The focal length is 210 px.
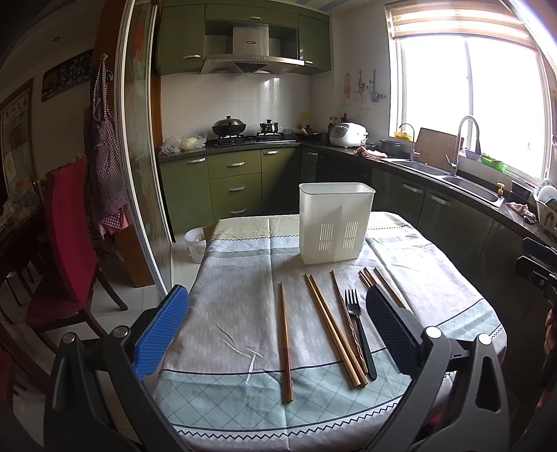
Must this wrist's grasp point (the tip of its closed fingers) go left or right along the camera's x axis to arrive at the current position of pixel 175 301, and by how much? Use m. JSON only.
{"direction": "left", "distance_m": 0.051}

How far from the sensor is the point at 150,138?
1268 mm

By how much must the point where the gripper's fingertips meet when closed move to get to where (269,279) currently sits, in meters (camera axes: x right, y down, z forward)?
(-0.013, 0.064, 0.272)

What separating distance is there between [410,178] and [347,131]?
79.4 cm

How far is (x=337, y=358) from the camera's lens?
250mm

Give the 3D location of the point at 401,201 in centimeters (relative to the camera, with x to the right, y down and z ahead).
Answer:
(69.8, -14.7, 105.4)

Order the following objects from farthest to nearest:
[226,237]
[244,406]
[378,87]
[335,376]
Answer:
[378,87], [226,237], [335,376], [244,406]

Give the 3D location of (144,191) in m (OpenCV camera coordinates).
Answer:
(-0.719, -0.197, 0.997)

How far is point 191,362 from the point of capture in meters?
0.239

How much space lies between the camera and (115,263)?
1.505m

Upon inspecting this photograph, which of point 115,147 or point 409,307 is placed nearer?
point 409,307

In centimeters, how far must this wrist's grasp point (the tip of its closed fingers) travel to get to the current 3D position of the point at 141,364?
9.1

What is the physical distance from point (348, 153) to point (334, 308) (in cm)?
126.8

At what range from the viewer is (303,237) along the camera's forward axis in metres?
0.419

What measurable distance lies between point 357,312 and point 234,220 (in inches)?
17.12

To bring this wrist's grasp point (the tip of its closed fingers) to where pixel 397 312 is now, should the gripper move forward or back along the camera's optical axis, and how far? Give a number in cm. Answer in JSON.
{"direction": "back", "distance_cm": 5.0}

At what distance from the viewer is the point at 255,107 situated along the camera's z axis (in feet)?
6.788

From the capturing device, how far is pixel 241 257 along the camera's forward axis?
0.468 meters

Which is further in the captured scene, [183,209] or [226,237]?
[183,209]

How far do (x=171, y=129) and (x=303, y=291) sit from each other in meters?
2.136

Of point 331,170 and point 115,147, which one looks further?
point 331,170

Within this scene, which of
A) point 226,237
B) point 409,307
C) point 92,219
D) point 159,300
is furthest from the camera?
point 159,300

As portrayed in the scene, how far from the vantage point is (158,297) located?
123.6cm

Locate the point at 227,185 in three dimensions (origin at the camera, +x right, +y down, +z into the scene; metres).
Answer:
(-0.428, -0.372, 1.804)

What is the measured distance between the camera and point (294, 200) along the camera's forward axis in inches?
84.67

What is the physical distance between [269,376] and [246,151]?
1.737m

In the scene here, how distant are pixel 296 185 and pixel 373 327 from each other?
6.148 feet
